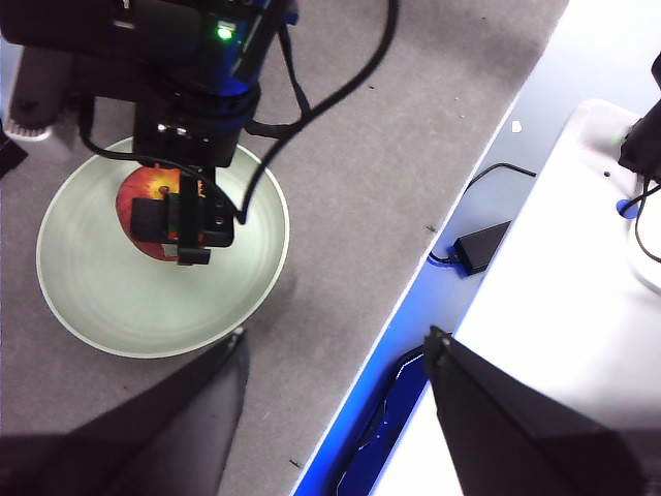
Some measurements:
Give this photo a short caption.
Robot gripper over an apple on a plate
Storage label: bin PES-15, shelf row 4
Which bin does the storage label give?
PES-15
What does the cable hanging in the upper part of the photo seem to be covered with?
Black rubber or plastic
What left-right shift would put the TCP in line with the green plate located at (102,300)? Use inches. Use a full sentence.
Lining my fingers up with the green plate located at (102,300) takes a sideways move of 7.5 inches to the left.
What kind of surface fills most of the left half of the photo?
A flat greyish-brown surface
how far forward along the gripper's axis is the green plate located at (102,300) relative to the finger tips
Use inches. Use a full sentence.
The forward offset of the green plate located at (102,300) from the gripper's fingertips along the gripper's axis is 8.9 inches.
